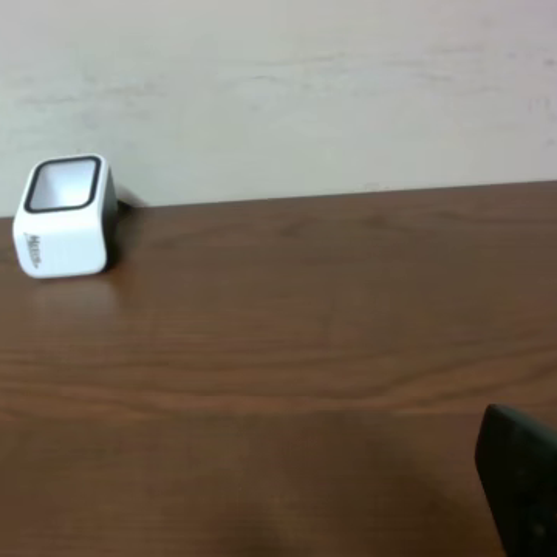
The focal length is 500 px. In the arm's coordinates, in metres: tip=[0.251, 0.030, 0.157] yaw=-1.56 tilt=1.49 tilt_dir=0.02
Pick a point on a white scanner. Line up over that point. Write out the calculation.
White scanner: pixel (62, 217)
Where the gripper would land: below the picture
Gap right in the picture ≈ -0.154 m
Gap up in the picture ≈ 0.366 m
Picture right, in the arm's axes = (cos(yaw), sin(yaw)) = (cos(-1.56), sin(-1.56)) = (0.011, -1.000)
Picture up, in the arm's axes = (-sin(yaw), cos(yaw)) = (1.000, 0.011)
Move = gap right × picture right + gap up × picture up = -0.154 × (0.011, -1.000) + 0.366 × (1.000, 0.011) = (0.364, 0.158) m
Target = tip + move = (0.251, 0.030) + (0.364, 0.158) = (0.615, 0.188) m
Distance to move = √(0.364² + 0.158²) = 0.397 m
Already lined up (within 0.02 m)? 0.397 ≥ 0.02, so no
